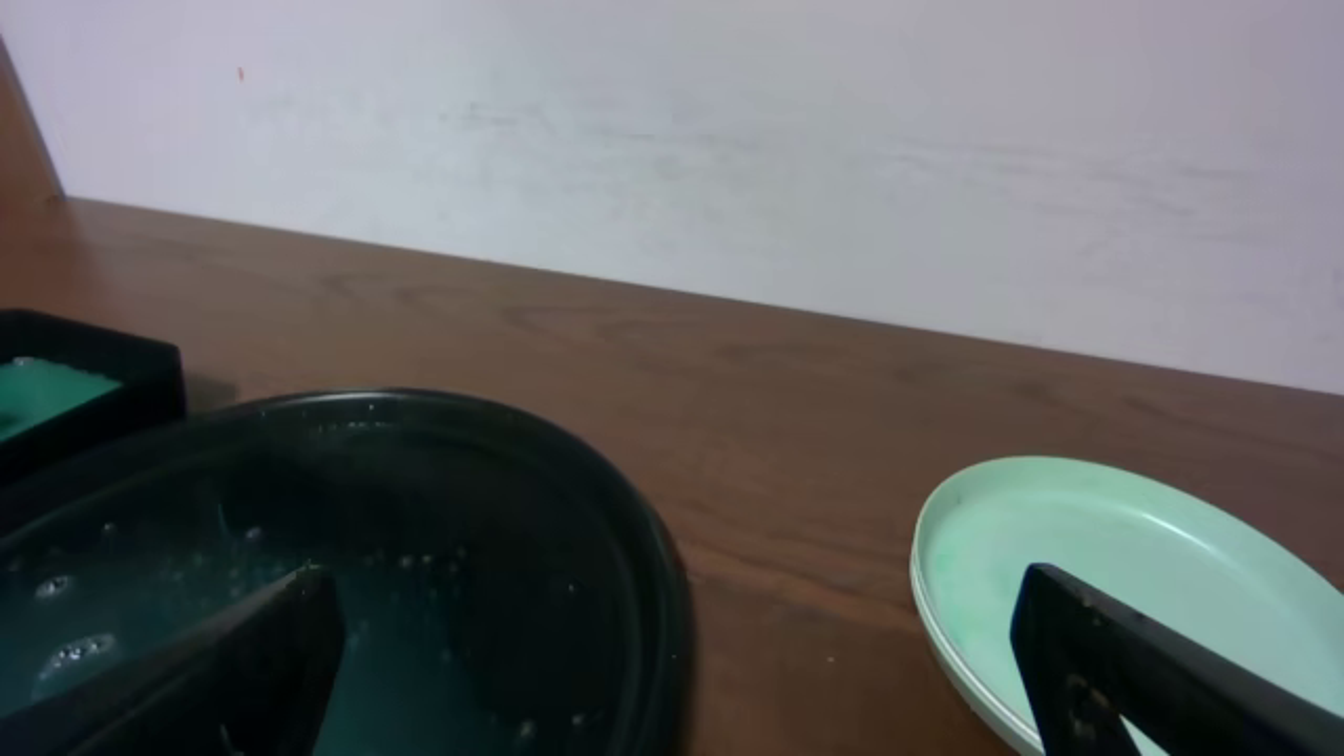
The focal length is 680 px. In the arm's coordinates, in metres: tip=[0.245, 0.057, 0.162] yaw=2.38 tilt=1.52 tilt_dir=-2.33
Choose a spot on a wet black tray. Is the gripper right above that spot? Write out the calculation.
Wet black tray: pixel (492, 544)
Spot straight below the gripper: below the picture
Offset right in the picture ~ -0.087 m
Offset up in the picture ~ 0.194 m
Picture right, in the arm's axes = (cos(yaw), sin(yaw)) = (cos(2.38), sin(2.38)) = (-0.724, 0.690)
Picture up, in the arm's axes = (-sin(yaw), cos(yaw)) = (-0.690, -0.724)
Move = offset right * picture right + offset up * picture up = -0.087 * (-0.724, 0.690) + 0.194 * (-0.690, -0.724) = (-0.071, -0.200) m
New position = tip + move = (0.245, 0.057) + (-0.071, -0.200) = (0.174, -0.143) m
Distance to move = sqrt((-0.071)**2 + (-0.200)**2) = 0.212 m
Lined up (within 0.02 m)? 0.212 >= 0.02, so no
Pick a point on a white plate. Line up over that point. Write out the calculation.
White plate: pixel (1023, 511)
Spot straight below the gripper: below the picture
Offset right in the picture ~ 0.182 m
Offset up in the picture ~ 0.208 m
Picture right, in the arm's axes = (cos(yaw), sin(yaw)) = (cos(2.38), sin(2.38)) = (-0.724, 0.690)
Picture up, in the arm's axes = (-sin(yaw), cos(yaw)) = (-0.690, -0.724)
Move = offset right * picture right + offset up * picture up = 0.182 * (-0.724, 0.690) + 0.208 * (-0.690, -0.724) = (-0.275, -0.025) m
New position = tip + move = (0.245, 0.057) + (-0.275, -0.025) = (-0.030, 0.032) m
Distance to move = sqrt((-0.275)**2 + (-0.025)**2) = 0.276 m
Lined up to begin with (within 0.02 m)? 0.276 >= 0.02, so no
